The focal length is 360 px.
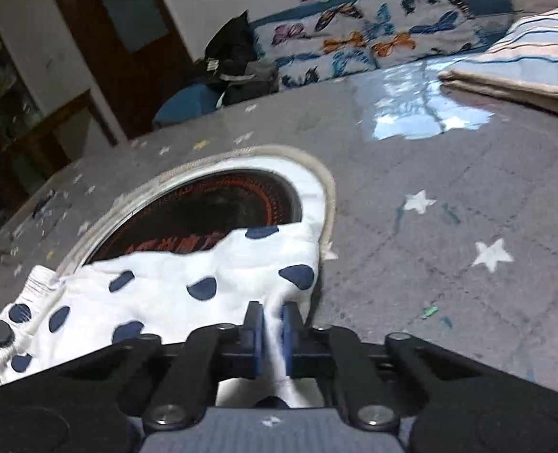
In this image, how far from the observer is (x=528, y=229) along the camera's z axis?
0.172 metres

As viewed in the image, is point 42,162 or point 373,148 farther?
point 42,162

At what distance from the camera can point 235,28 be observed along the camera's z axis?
1700 mm

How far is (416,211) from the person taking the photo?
8.69 inches

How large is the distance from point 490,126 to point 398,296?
19.4cm

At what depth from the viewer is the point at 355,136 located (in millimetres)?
331

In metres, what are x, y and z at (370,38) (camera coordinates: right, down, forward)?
(0.450, -0.911, 1.523)

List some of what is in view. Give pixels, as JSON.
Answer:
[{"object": "spotted garment", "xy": [176, 291]}]

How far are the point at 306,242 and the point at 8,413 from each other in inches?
7.30

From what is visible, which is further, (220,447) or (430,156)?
(430,156)

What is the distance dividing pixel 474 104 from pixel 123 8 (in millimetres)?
2789

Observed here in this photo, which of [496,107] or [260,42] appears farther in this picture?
[260,42]

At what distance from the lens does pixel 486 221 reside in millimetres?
190

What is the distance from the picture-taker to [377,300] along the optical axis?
180 millimetres

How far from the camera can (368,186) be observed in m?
0.261

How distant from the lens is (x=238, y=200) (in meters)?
0.320

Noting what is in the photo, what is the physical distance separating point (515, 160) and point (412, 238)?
11.2cm

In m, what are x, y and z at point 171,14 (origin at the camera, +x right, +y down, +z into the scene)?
(-0.673, -1.351, 1.898)
